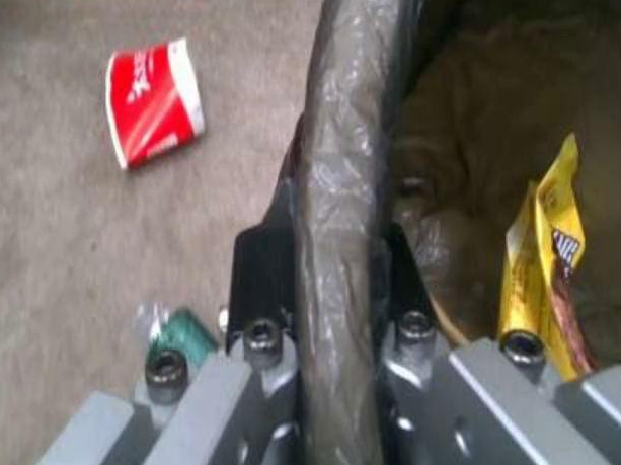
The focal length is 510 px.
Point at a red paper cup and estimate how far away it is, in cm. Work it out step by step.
Pixel: (155, 115)
Endpoints: (106, 113), (199, 95)
Size in pixels = sqrt((199 - 106)**2 + (113 - 95)**2) = 95 px
Physical size ~ 11.1 cm
Distance from the camera = focal length * physical size / size in pixels = 510 * 11.1 / 95 = 59.6 cm
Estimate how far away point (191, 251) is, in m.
0.550
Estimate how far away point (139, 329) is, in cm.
50.0
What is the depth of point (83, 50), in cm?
73.3
